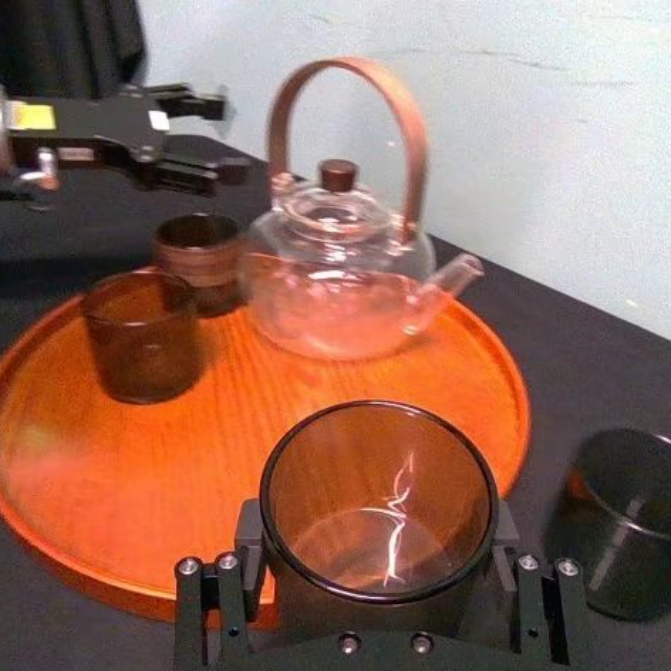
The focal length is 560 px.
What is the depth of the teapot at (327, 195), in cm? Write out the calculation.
Actual size ≈ 19.0 cm
Edges: (283, 86), (390, 351)
Apparent size = √((390 - 283)² + (351 - 86)²) = 286 px
Distance = focal length · actual size / apparent size = 560 · 19.0 / 286 = 37.2 cm
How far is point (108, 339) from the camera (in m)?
0.316
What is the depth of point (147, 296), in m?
0.369
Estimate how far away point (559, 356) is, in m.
0.421
